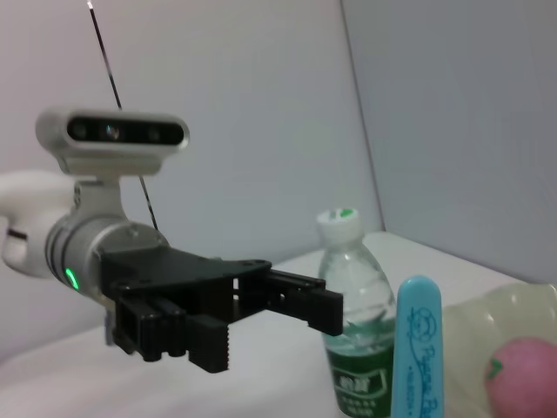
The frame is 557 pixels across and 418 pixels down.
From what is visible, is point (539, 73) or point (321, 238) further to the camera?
point (539, 73)

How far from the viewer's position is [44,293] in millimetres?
736

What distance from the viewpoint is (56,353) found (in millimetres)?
687

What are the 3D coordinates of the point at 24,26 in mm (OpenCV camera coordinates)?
(-337, -239, 690)

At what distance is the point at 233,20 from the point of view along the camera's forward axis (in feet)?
2.514

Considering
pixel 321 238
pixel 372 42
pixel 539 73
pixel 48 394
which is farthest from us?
pixel 372 42

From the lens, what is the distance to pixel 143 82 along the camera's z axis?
75.2 cm

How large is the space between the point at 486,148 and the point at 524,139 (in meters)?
0.055

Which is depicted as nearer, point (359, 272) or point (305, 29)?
point (359, 272)

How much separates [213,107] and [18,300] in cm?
38.1

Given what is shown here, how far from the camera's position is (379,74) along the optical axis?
75.8 centimetres

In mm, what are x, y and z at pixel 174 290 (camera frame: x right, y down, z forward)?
(-50, 36, 238)

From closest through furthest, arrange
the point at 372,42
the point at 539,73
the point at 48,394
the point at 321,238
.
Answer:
the point at 321,238
the point at 539,73
the point at 48,394
the point at 372,42

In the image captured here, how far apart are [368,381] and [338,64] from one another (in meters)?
0.556

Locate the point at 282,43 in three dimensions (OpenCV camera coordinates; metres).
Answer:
(-0.003, -0.249, 0.788)

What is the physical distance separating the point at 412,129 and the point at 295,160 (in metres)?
0.192

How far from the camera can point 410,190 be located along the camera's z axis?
2.524 feet

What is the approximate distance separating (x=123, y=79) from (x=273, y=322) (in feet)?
1.307

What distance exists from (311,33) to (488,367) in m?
0.566

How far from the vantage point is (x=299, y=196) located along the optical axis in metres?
0.843

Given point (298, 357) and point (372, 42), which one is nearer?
point (298, 357)

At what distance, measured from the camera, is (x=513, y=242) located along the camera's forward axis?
608 millimetres

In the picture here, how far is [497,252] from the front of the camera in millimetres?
637
